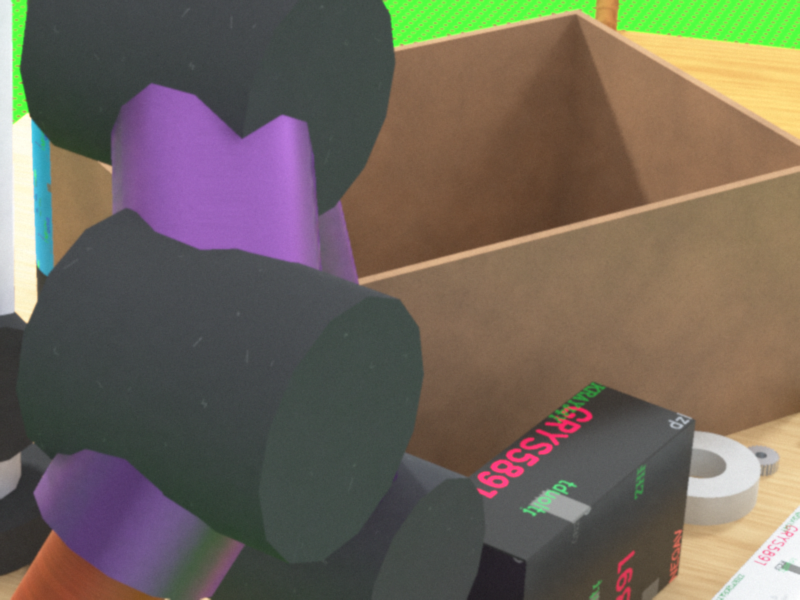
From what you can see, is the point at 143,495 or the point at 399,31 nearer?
the point at 143,495

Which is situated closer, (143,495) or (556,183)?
(143,495)

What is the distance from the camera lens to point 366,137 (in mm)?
964

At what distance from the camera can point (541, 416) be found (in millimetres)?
1391

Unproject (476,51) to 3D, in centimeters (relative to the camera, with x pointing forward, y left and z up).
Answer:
(158.3, -4.9, 16.0)

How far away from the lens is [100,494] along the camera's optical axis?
0.858 m

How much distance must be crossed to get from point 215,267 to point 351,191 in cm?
72.8

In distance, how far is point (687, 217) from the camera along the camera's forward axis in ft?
4.540

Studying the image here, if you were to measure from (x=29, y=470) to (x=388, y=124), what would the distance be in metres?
0.356

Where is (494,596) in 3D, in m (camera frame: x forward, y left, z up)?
(1.203, -0.046, -0.145)

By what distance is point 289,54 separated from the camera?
0.900m

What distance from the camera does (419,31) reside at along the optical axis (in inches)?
165.20

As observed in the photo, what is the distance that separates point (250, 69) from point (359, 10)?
6.4 centimetres

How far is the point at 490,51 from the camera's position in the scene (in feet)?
5.214

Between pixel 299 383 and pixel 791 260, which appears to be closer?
pixel 299 383

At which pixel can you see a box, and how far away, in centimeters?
[587,503], 122.8 centimeters

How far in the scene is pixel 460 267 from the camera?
1.308 metres

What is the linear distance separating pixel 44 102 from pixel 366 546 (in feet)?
0.872
